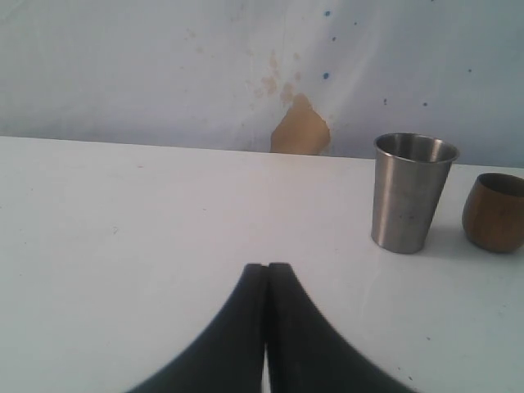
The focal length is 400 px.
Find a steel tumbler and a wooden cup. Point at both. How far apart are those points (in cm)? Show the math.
Steel tumbler: pixel (410, 191), depth ≈ 43.6 cm
Wooden cup: pixel (496, 213), depth ≈ 45.5 cm
Gap across the image ≈ 10.5 cm
Depth gap = 45.5 − 43.6 = 1.9 cm
Total distance = √(gap across the image² + depth gap²) = √(10.5² + 1.9²) = 10.7 cm
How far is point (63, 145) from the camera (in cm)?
76.9
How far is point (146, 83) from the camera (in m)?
0.784
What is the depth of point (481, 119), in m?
0.748
